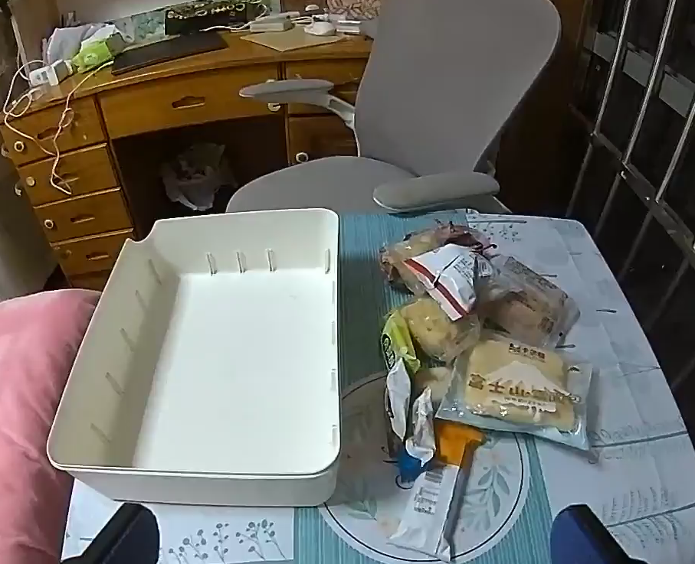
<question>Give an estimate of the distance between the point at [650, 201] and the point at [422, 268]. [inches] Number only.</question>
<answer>19.0</answer>
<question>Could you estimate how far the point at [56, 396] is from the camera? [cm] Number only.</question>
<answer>61.5</answer>
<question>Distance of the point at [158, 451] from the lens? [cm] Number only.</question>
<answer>40.4</answer>
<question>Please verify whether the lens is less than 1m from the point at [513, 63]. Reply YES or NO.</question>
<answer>YES</answer>
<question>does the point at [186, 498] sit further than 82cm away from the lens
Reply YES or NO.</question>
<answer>NO</answer>
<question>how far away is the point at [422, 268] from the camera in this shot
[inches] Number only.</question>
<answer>18.7</answer>
